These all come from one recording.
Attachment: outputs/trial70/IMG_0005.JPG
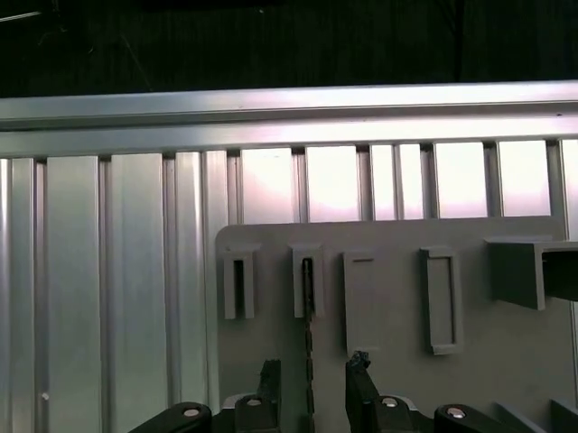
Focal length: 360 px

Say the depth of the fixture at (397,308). 0.208 meters.
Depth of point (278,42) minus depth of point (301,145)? 0.821 meters.
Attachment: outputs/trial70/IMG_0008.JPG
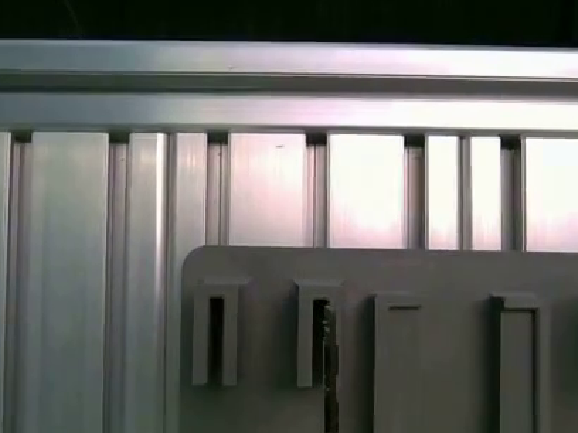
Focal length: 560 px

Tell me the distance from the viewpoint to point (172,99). 0.231 meters.
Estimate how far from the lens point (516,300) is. 0.205 meters.
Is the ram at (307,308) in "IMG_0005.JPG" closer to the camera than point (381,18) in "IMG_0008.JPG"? Yes.
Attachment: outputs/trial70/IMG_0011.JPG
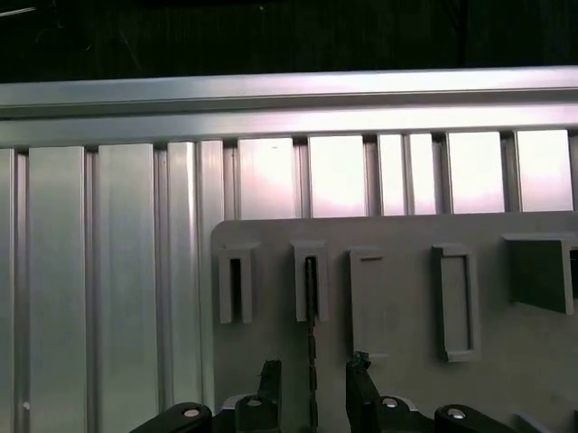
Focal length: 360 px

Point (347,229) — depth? 0.193 meters.
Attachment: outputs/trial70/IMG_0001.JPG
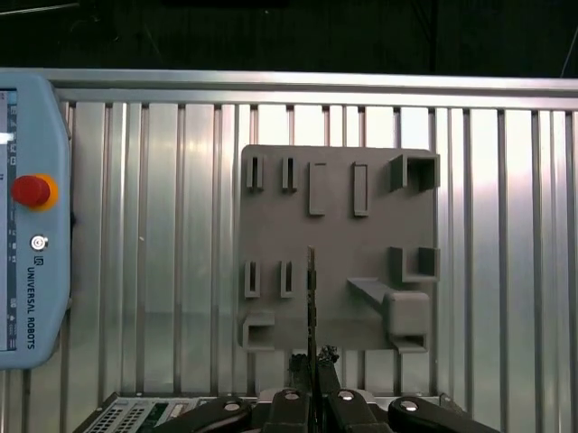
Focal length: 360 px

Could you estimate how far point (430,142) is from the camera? 0.395 meters.
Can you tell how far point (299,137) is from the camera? 0.389 meters.
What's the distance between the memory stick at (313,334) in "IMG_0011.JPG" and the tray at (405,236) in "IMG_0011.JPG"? 0.073 meters.
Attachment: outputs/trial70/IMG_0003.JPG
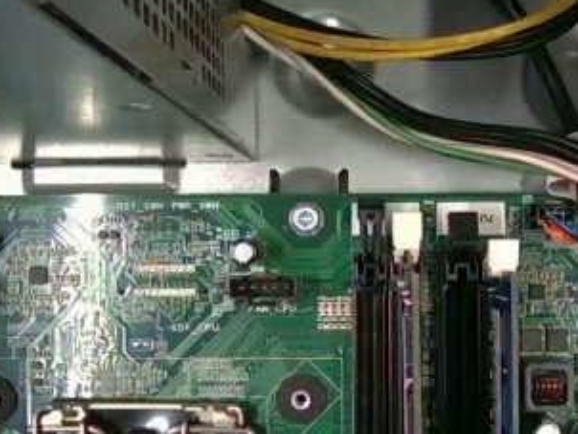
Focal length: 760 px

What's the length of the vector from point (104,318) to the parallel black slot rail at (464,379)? 0.087 meters.
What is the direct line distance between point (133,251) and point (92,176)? 0.022 meters.
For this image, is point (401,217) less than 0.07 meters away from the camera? No.
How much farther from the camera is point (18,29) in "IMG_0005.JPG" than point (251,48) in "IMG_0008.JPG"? 0.806 meters.
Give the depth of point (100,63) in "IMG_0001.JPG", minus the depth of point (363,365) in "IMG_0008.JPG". 0.944 meters.
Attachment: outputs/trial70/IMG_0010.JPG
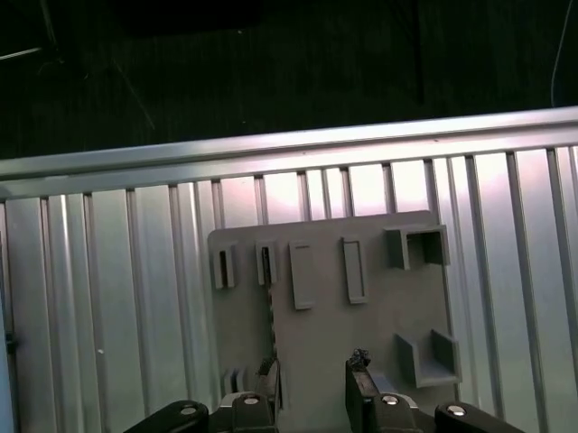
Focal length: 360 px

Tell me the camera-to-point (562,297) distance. 0.331 meters.
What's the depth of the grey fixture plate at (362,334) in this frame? 0.319 meters.
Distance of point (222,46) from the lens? 1.152 meters.
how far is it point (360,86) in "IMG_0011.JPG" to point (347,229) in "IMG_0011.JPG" 0.083 meters.
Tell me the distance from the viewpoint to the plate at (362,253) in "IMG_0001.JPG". 0.381 meters.
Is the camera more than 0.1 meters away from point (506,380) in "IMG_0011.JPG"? Yes.
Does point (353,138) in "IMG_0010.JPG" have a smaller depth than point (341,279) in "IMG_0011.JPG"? No.
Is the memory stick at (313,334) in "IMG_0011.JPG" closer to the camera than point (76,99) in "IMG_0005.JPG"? Yes.
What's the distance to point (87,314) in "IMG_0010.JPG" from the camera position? 0.321 meters.
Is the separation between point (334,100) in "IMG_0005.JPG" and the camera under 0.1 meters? No.
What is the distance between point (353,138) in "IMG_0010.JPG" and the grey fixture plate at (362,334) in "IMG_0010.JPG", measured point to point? 0.179 meters.
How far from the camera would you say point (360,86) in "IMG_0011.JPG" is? 0.203 meters.
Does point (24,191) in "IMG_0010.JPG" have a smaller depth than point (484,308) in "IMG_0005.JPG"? No.
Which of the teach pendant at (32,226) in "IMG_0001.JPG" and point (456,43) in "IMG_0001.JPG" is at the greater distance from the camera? Point (456,43) in "IMG_0001.JPG".
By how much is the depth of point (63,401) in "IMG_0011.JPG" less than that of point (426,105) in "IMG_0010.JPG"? 0.971 meters.
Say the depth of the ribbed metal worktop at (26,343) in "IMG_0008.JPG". 0.217 meters.
